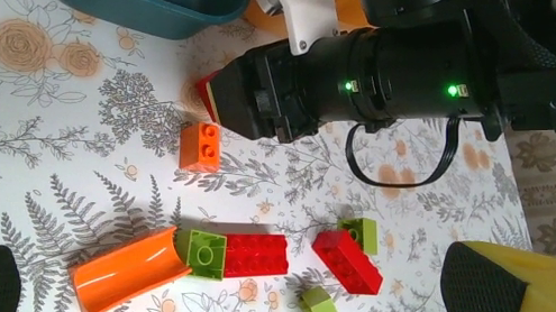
Fingertips to the green brick located at (202,249), what's the distance? Roughly is fine.
About 24 centimeters.
How far does the hand need to go straight ahead to be even with the studs-up orange brick located at (200,137)? Roughly is fine.
About 22 centimeters.
Horizontally speaking, is the studs-up orange brick located at (200,137) right of the tool tip? True or false?
False.
